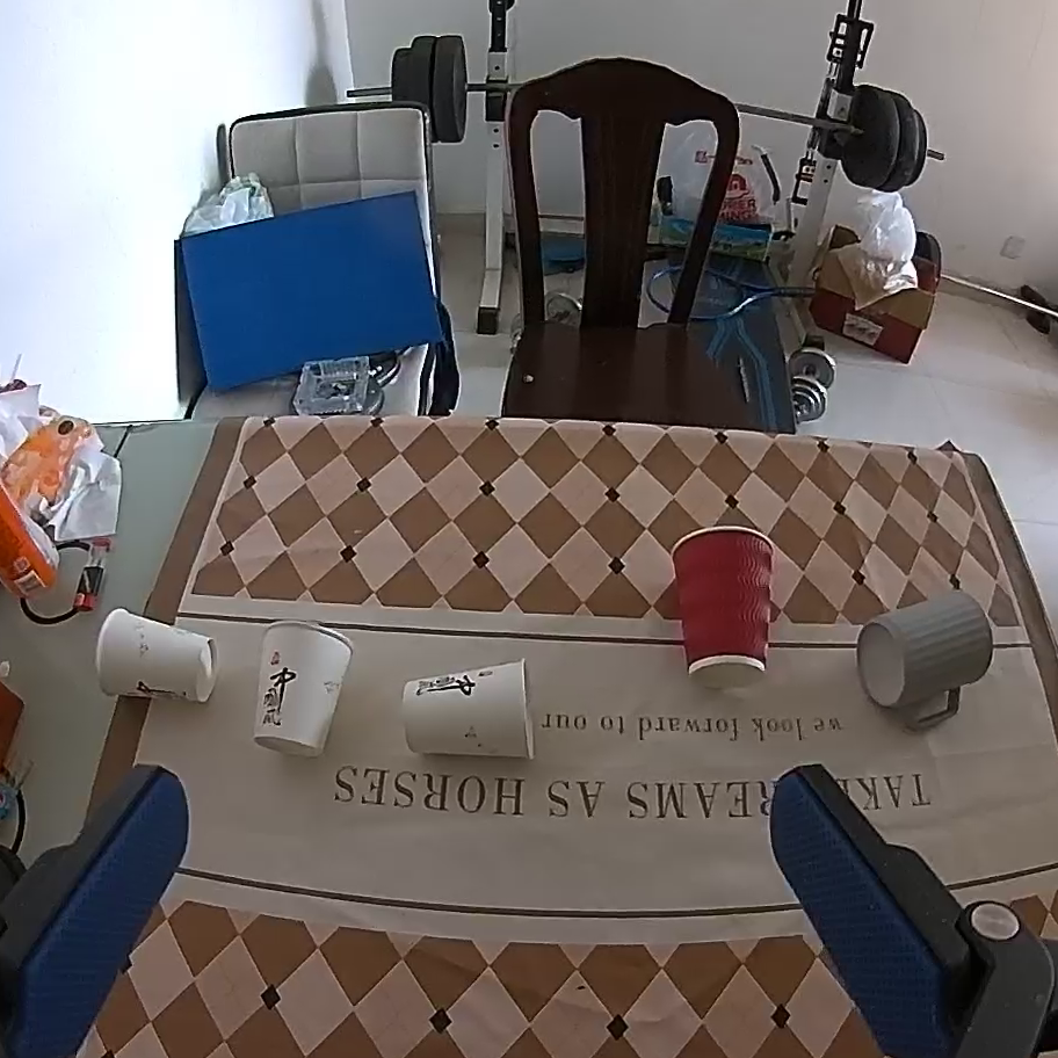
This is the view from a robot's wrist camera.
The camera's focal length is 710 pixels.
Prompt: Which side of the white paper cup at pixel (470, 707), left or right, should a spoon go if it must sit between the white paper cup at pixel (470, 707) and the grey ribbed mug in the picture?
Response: right

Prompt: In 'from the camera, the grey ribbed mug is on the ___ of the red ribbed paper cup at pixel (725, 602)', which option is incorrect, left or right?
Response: left

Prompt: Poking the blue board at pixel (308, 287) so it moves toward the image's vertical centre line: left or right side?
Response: left

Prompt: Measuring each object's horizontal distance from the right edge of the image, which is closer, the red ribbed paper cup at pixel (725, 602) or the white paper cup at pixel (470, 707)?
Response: the red ribbed paper cup

